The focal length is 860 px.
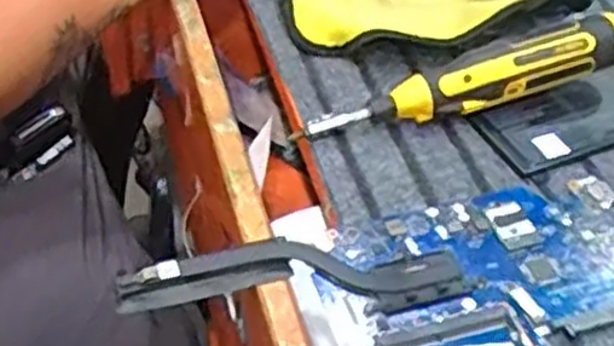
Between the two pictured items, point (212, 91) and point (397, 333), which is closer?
point (397, 333)

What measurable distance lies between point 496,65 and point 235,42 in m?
0.369

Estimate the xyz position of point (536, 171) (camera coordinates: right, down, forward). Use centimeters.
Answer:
(13.8, -0.1, 51.9)

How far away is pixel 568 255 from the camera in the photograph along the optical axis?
1.552 feet

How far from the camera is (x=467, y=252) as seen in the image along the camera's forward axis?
1.545ft

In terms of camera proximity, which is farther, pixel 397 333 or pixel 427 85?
pixel 427 85

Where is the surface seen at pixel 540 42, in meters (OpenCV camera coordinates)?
(0.147, -0.081, 0.540)

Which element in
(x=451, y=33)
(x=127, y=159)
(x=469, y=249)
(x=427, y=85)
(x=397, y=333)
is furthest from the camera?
(x=127, y=159)

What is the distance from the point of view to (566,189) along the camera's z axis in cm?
51.0

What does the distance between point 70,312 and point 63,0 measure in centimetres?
22.5

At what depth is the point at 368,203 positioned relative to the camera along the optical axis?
1.627 feet

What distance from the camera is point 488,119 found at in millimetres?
552

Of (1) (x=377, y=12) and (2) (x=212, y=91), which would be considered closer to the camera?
(2) (x=212, y=91)

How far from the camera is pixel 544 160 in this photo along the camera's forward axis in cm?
52.9

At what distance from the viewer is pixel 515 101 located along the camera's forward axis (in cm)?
55.6

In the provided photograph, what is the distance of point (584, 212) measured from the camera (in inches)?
19.56

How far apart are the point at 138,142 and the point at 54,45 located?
627 mm

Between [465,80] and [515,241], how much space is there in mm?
112

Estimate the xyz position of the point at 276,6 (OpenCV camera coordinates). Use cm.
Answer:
(-2.3, -12.3, 64.1)

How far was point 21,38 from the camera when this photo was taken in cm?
59.2

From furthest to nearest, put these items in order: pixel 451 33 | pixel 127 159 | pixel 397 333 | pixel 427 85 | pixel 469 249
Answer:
pixel 127 159 > pixel 451 33 > pixel 427 85 > pixel 469 249 > pixel 397 333

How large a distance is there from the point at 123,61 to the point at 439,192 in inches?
18.67

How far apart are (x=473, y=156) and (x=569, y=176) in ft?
0.192
